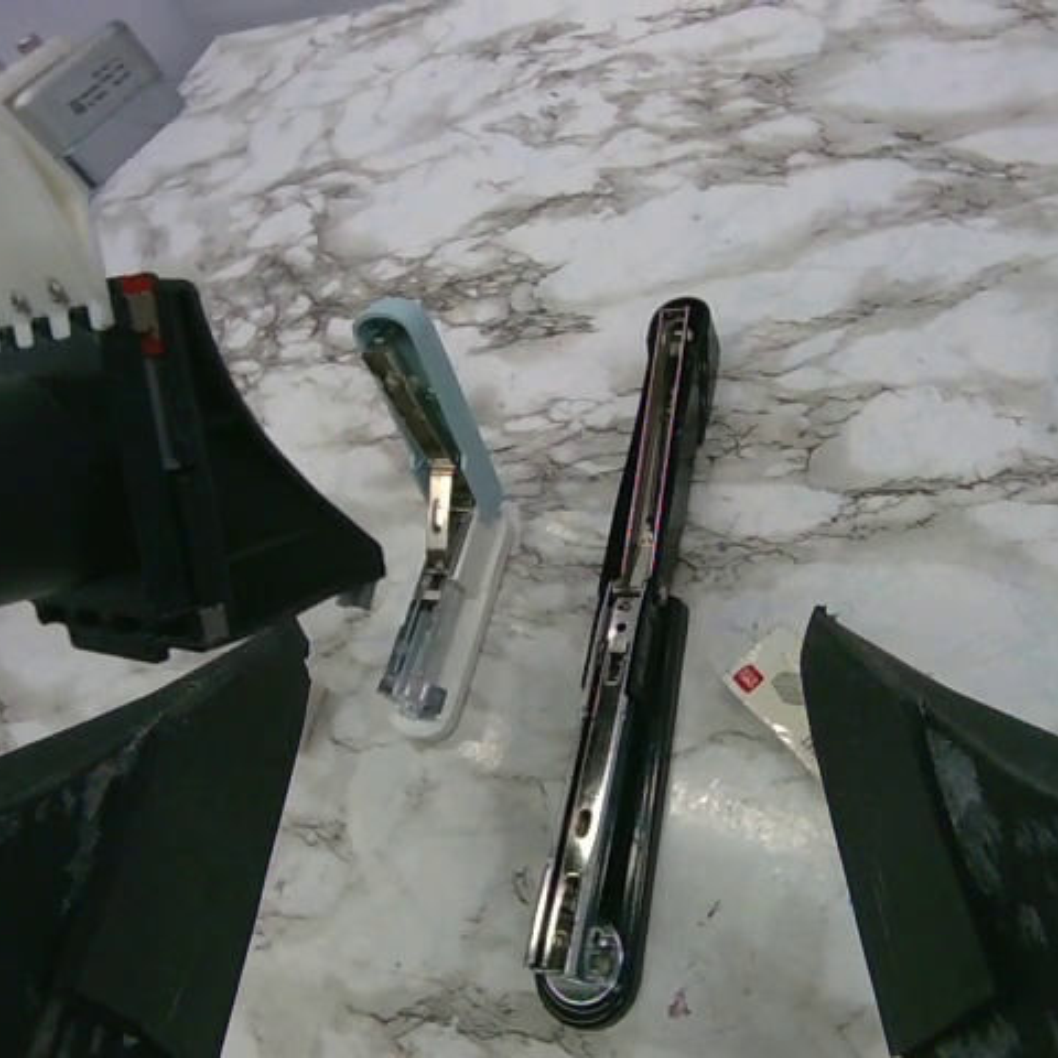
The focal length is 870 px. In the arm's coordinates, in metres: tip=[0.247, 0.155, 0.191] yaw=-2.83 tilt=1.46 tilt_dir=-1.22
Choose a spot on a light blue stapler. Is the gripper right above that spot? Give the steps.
Light blue stapler: at (430, 549)
Where the gripper would land: (768, 861)
Gap right in the image ≈ -0.118 m
Gap up in the image ≈ 0.129 m
Image right, in the arm's axes = (cos(yaw), sin(yaw)) = (cos(-2.83), sin(-2.83)) = (-0.952, -0.307)
Image up, in the arm's axes = (-sin(yaw), cos(yaw)) = (0.307, -0.952)
Move = gap right · image right + gap up · image up = -0.118 · (-0.952, -0.307) + 0.129 · (0.307, -0.952) = (0.152, -0.087) m
Goal = tip + move = (0.247, 0.155) + (0.152, -0.087) = (0.399, 0.068) m
Distance to move = √(0.152² + (-0.087)²) = 0.175 m
Lined up (within 0.02 m)? 0.175 ≥ 0.02, so no
